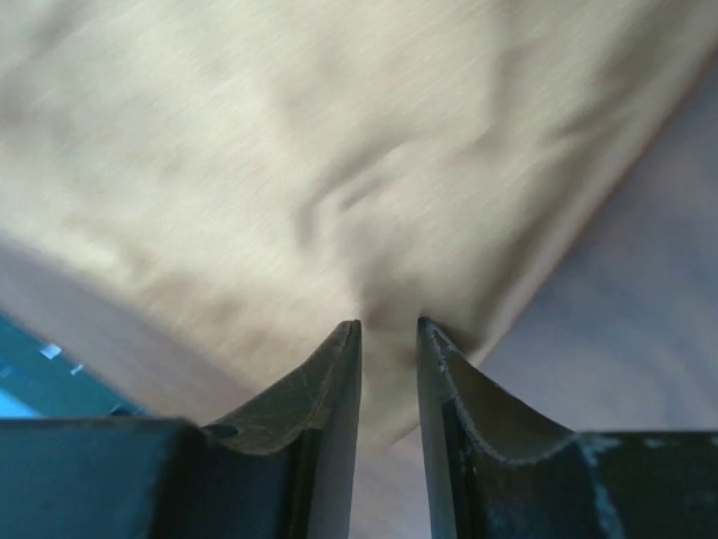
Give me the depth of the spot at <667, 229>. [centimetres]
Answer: 10.4
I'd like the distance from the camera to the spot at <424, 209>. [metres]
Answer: 0.123
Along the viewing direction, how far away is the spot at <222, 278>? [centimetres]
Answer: 17.5
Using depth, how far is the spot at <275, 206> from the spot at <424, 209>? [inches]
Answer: 1.7
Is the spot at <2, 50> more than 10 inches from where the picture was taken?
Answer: Nope
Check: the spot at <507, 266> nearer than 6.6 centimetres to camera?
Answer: Nope
